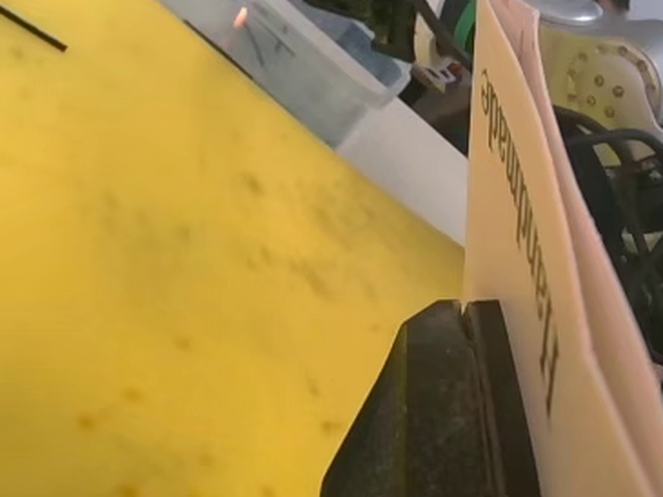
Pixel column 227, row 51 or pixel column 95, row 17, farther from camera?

Pixel column 227, row 51.

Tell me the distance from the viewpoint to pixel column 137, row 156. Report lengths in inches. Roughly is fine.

13 inches.

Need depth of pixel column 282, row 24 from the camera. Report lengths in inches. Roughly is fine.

17 inches.

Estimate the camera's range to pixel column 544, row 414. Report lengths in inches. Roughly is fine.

2 inches.

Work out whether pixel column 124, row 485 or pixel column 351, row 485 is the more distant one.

Pixel column 124, row 485.

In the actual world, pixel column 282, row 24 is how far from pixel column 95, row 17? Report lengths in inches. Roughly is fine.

4 inches.

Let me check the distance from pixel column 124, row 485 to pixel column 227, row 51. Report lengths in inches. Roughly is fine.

12 inches.

